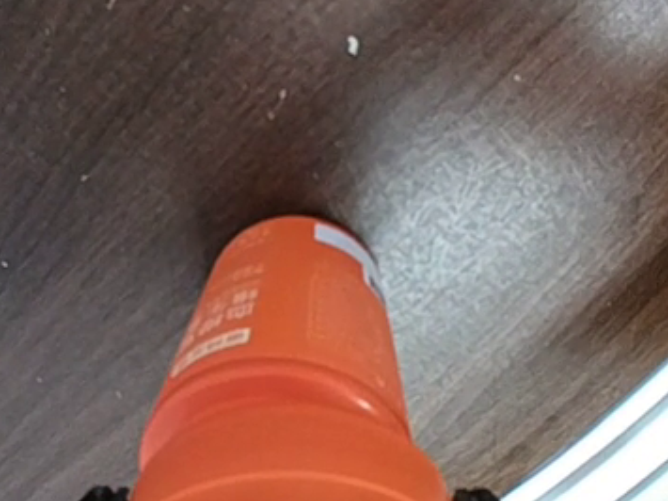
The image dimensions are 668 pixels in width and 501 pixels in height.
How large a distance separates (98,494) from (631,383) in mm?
187

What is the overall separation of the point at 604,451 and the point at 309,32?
0.599 feet

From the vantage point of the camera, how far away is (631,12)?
16.5 centimetres

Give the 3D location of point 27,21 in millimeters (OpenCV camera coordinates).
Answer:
(-90, -67, 163)

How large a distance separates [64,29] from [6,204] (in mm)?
60

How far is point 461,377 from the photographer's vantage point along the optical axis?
0.676 ft

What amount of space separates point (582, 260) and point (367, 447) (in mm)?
136

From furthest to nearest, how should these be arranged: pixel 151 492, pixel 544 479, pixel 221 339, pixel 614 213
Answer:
pixel 544 479 → pixel 614 213 → pixel 221 339 → pixel 151 492

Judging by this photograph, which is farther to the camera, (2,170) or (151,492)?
(2,170)

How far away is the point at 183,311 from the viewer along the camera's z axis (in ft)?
0.645

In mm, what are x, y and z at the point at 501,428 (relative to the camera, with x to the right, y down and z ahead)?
(59, 63, 214)

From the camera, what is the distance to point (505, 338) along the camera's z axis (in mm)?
201

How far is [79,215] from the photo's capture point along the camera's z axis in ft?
0.607

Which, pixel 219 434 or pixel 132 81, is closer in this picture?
pixel 219 434

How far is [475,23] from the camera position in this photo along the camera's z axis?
6.56 inches

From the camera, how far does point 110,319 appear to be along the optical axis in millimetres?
198

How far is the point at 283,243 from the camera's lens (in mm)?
160

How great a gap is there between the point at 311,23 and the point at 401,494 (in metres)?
0.130

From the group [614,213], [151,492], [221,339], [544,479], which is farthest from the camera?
[544,479]

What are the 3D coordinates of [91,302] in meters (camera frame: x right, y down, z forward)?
(-0.078, 0.018, 0.195)

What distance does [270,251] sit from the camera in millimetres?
155
